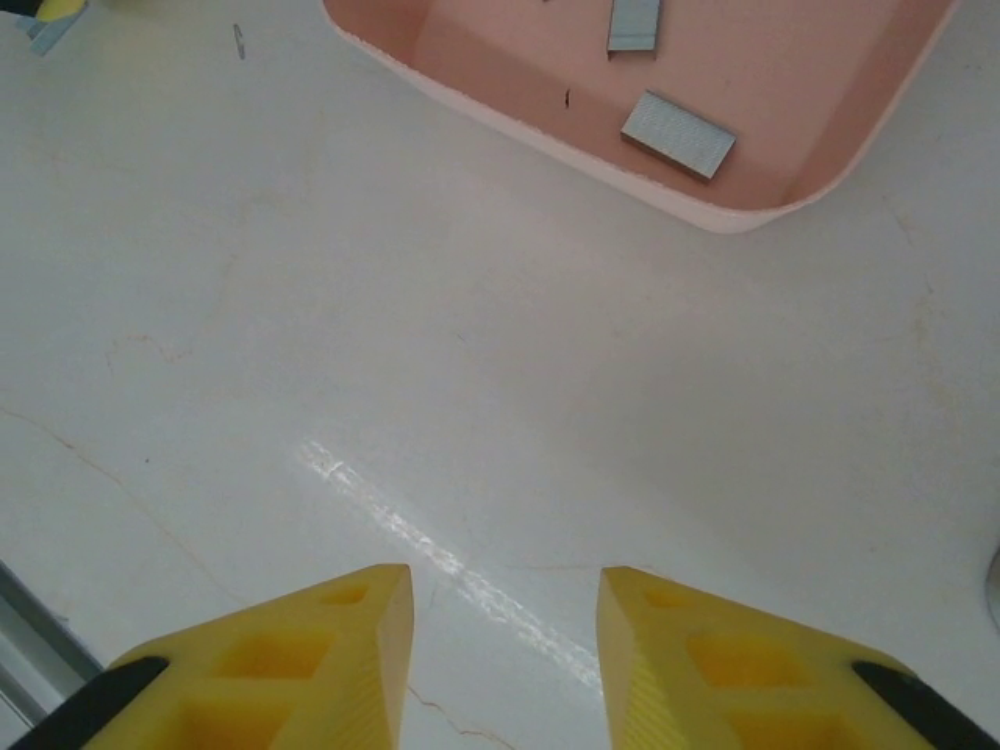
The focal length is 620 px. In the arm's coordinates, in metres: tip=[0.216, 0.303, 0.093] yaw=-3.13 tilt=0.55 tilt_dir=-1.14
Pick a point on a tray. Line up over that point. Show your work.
Tray: pixel (803, 77)
Where the gripper would land: (574, 505)
Offset right in the picture ~ 0.058 m
Offset up in the picture ~ 0.111 m
Picture right, in the arm's axes = (cos(yaw), sin(yaw)) = (cos(-3.13), sin(-3.13)) = (-1.000, -0.012)
Picture up, in the arm's axes = (-sin(yaw), cos(yaw)) = (0.012, -1.000)
Move = offset right * picture right + offset up * picture up = 0.058 * (-1.000, -0.012) + 0.111 * (0.012, -1.000) = (-0.057, -0.112) m
Target = tip + move = (0.216, 0.303) + (-0.057, -0.112) = (0.159, 0.191) m
Distance to move = sqrt((-0.057)**2 + (-0.112)**2) = 0.126 m
Lined up before moving (within 0.02 m)? 0.126 >= 0.02, so no
